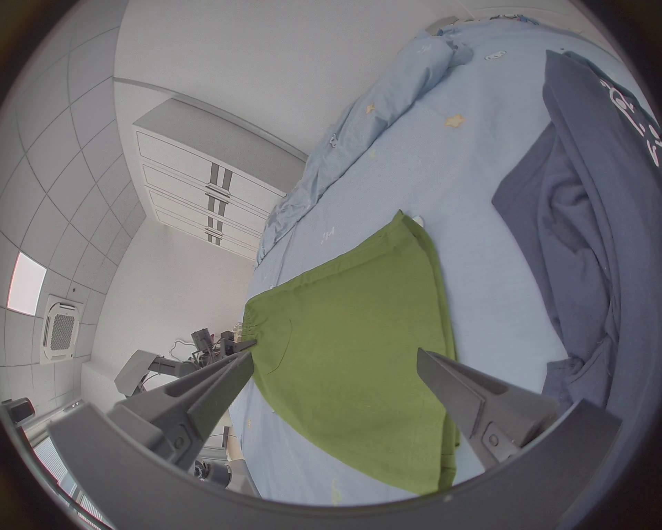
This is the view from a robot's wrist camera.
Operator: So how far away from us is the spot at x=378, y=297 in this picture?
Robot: 20.7 centimeters
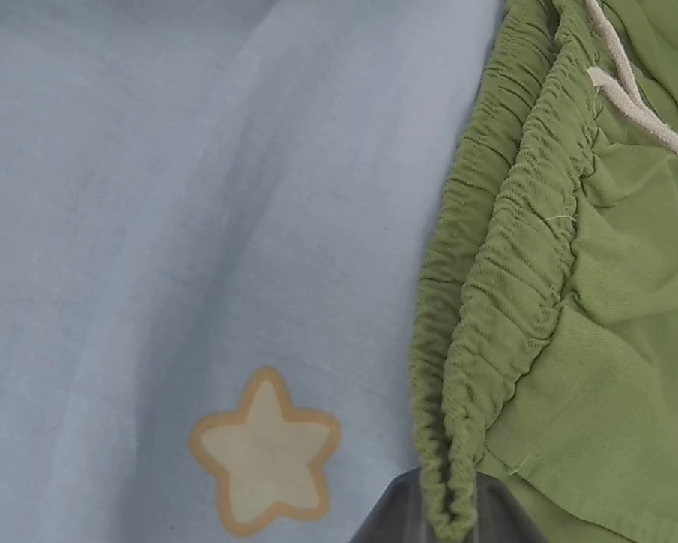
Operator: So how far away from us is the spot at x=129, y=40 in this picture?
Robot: 8.9 centimeters
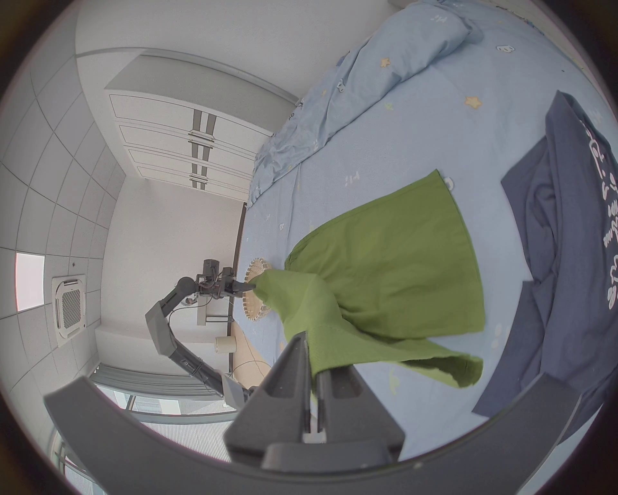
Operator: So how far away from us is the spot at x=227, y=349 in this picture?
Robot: 276.2 centimeters
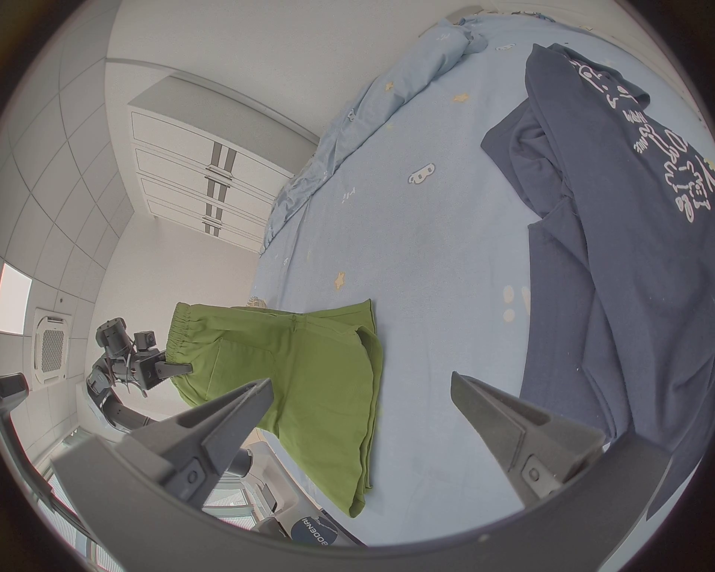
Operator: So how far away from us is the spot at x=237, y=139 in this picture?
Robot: 102.7 centimeters
